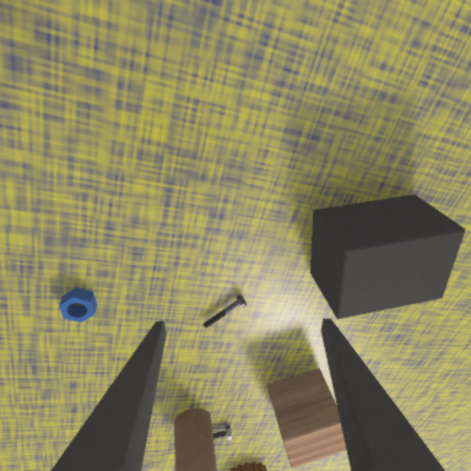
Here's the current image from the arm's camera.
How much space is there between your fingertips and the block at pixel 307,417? about 156 millimetres
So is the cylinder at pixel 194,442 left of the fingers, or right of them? left
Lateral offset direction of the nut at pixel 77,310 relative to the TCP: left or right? left
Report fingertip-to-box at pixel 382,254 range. about 79 millimetres
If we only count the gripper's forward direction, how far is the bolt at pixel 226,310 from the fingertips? about 64 millimetres
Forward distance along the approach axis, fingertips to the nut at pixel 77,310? about 51 millimetres
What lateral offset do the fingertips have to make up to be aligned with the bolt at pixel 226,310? 10 millimetres to the left
